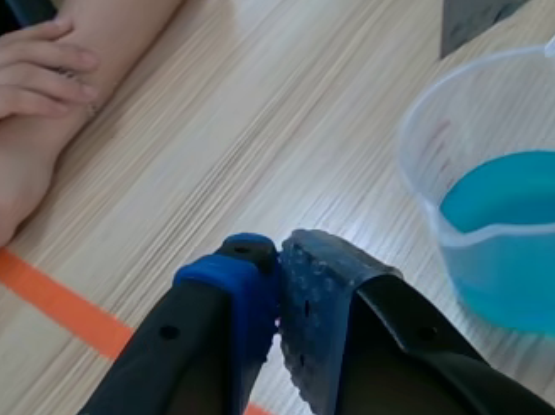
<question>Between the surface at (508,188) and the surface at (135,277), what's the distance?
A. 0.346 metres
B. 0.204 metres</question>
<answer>B.</answer>
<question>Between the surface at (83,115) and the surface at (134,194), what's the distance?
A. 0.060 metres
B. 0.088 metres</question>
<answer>B.</answer>
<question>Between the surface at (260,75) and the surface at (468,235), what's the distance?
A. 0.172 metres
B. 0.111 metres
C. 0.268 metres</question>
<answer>C.</answer>
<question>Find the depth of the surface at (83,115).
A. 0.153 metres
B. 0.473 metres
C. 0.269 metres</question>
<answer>B.</answer>
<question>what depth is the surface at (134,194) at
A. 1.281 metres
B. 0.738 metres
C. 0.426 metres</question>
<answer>C.</answer>
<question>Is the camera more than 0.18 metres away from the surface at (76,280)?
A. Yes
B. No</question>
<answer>A.</answer>
